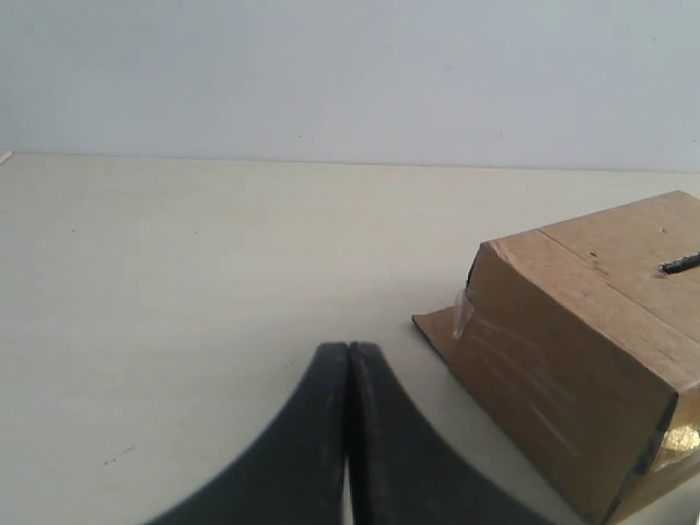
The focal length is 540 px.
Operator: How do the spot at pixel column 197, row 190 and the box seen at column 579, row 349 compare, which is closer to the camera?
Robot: I'd say the box seen at column 579, row 349.
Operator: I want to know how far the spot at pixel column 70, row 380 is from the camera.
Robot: It's about 35.1cm away.
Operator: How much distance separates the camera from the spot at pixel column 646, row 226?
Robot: Around 35.3cm.
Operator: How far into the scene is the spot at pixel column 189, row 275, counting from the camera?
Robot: The camera is 45.6cm from the spot at pixel column 189, row 275.
